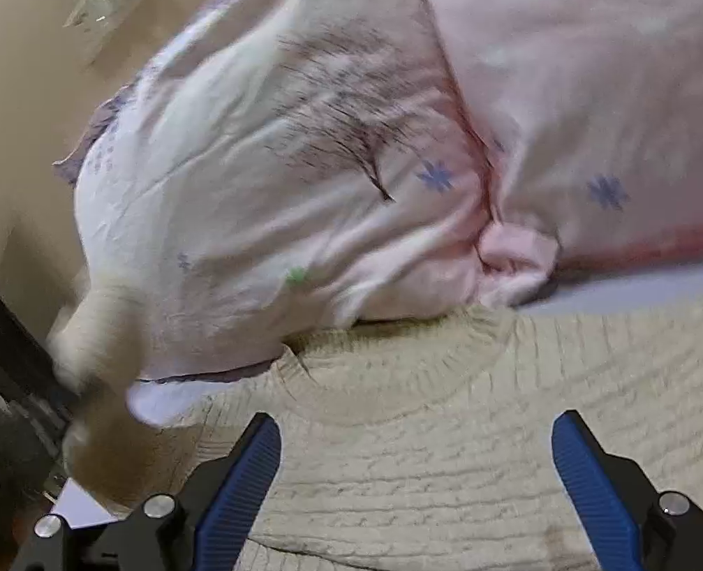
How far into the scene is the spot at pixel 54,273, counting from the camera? Close to 81.9 centimeters.
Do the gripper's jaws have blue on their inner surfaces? Yes, both do.
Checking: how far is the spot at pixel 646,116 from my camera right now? The spot at pixel 646,116 sits about 18.1 centimeters away.
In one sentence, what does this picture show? A cream knitted sweater is laid out in front of two pale, printed pillows, with the blue-padded jaws of a gripper at the bottom of the view.
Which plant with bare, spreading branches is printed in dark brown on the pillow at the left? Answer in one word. Tree
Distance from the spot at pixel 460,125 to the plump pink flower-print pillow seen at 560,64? The distance is about 9.9 centimeters.
